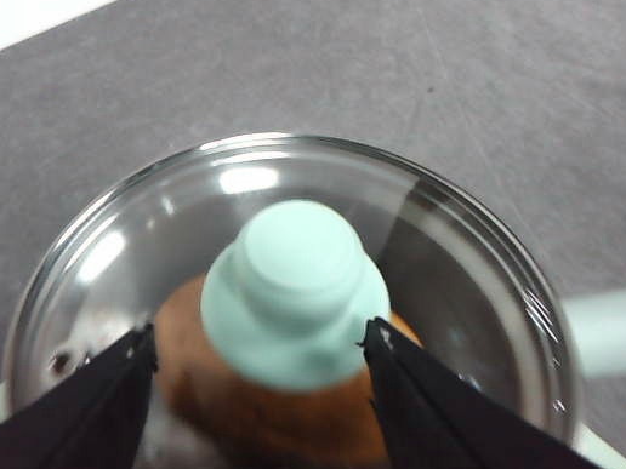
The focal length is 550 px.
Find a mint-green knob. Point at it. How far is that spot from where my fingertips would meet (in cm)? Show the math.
Where the fingertips would meet: at (266, 337), depth ≈ 12.3 cm
Mint-green knob: at (289, 291), depth ≈ 12.3 cm
Forward = object depth - fingertip depth = 12.3 - 12.3 = 0.0 cm
Right of the fingertips ≈ 0.5 cm
Down from the fingertips ≈ -1.0 cm
Total distance = √(forward² + right² + down²) = √(0.0² + 0.5² + (-1.0)²) = 1.1 cm
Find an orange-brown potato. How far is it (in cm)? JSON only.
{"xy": [271, 416], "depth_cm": 14.5}
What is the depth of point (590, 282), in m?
0.336
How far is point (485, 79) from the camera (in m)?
0.456
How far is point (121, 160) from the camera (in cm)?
39.9
